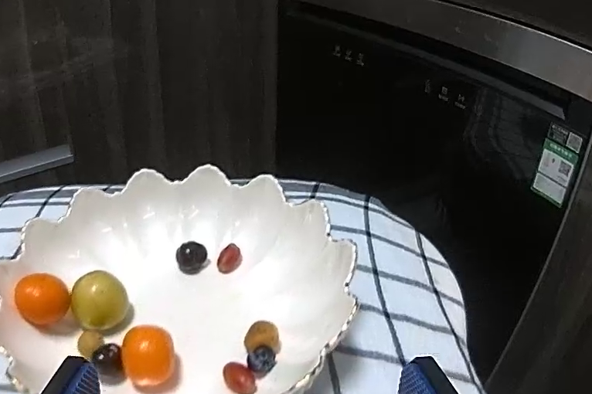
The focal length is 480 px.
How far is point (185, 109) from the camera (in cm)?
87.4
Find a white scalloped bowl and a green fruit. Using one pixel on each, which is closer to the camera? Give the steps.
White scalloped bowl: at (295, 271), depth: about 40.6 cm
Green fruit: at (97, 296), depth: about 35.6 cm
Compare the depths: 35.6 < 40.6
Answer: green fruit
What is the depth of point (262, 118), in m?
0.964
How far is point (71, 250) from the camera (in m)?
0.418
